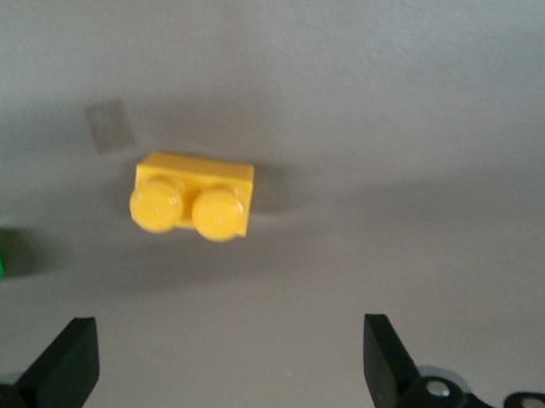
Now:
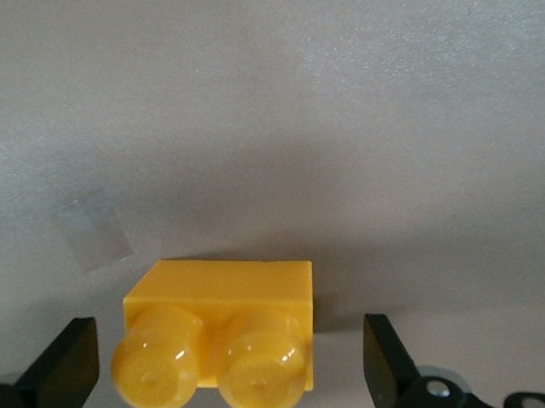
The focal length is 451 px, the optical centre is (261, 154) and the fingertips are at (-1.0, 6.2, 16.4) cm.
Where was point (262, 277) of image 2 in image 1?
[222, 168]
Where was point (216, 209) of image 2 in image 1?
[197, 123]
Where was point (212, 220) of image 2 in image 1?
[193, 130]
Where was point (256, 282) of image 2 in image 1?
[218, 170]
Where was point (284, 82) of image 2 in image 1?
[255, 47]
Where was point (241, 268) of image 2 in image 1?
[209, 162]
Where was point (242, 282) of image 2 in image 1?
[210, 169]
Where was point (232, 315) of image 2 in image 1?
[203, 184]
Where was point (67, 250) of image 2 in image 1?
[89, 136]
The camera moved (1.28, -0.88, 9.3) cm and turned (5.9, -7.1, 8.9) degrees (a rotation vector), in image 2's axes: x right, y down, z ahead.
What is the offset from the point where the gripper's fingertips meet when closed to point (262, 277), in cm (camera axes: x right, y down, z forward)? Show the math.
Same point in image 1: (222, 168)
Lens distortion: small
Corrected for the turn = (222, 168) rotated by (-5.9, 7.1, -8.9) degrees = (284, 216)
Shift in y = 216 - 277 = -61 px
Pixels from centre = 216 - 154 = 62 px
Depth = (focal length * move down - pixels from centre * move ahead) / shift = (451 * (-0.88) - 62 * 9.3) / (-61) = (-396.88 - 576.6) / (-61) = -973.48 / (-61) = 16.0 cm
Right of the camera = (x - centre x) * depth / focal length = (262 - 261) * 16.0 / 451 = 0.0 cm
Down from the camera = (y - centre y) * depth / focal length = (277 - 154) * 16.0 / 451 = 4.4 cm
Offset = (right, down, depth) - fingertips = (0.0, 4.4, 16.0) - (-1.0, 6.2, 16.4) = (1.0, -1.8, -0.4) cm
Is that point where the fingertips would close? no
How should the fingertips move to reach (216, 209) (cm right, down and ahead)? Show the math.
Same point in image 1: (197, 123)
Lens distortion: small
Corrected for the turn = (197, 123) rotated by (-5.9, 7.1, -8.9) degrees = (253, 175)
Shift in x = 253 - 216 = 37 px
Pixels from centre = 253 - 261 = -8 px
Depth = (focal length * move right - pixels from centre * move ahead) / shift = (451 * 1.28 - (-8) * 9.3) / 37 = (577.28 - (-74.4)) / 37 = 651.68 / 37 = 17.6 cm
Right of the camera = (x - centre x) * depth / focal length = (216 - 261) * 17.6 / 451 = -1.8 cm
Down from the camera = (y - centre y) * depth / focal length = (209 - 154) * 17.6 / 451 = 2.1 cm
Offset = (right, down, depth) - fingertips = (-1.8, 2.1, 17.6) - (-1.0, 6.2, 16.4) = (-0.8, -4.1, 1.2) cm
Is that point where the fingertips would close? no
